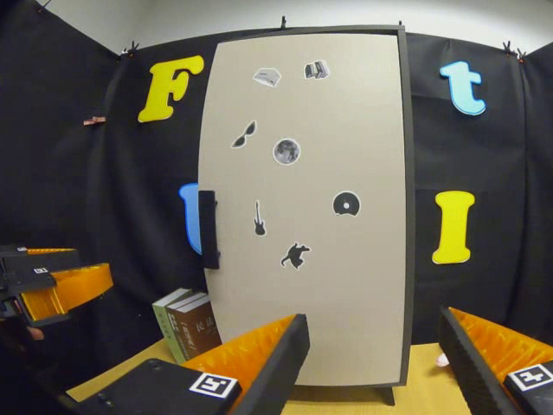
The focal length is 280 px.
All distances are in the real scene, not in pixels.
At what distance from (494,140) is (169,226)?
0.595 metres

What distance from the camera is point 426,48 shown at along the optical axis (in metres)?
0.367

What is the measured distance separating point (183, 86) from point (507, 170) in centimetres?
61.9

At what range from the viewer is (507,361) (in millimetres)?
55

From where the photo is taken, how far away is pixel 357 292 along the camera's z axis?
18.6 centimetres

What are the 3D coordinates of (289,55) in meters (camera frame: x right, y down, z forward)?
(0.002, -0.132, 0.189)

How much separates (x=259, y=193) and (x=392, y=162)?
96 millimetres

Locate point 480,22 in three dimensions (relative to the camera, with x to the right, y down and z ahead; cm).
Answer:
(43.1, -49.9, 37.8)

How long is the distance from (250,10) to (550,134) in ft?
2.413

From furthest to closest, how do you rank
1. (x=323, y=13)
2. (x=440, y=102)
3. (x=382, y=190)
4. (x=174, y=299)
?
(x=323, y=13) → (x=440, y=102) → (x=174, y=299) → (x=382, y=190)

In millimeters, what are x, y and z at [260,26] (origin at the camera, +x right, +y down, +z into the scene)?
(-77, -461, 521)

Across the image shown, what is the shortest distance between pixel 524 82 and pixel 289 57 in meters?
0.493

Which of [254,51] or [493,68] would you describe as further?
[493,68]

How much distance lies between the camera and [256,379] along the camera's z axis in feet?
0.270

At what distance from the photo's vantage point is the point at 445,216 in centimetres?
37.9

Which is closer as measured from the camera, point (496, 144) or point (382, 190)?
point (382, 190)

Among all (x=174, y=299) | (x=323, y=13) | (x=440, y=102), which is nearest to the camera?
(x=174, y=299)

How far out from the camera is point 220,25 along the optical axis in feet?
1.824

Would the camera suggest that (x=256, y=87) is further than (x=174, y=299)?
No

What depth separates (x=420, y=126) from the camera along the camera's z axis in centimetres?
37.7

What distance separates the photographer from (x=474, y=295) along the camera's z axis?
0.374 m

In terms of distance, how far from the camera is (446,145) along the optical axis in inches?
14.57

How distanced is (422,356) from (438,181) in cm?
30.2
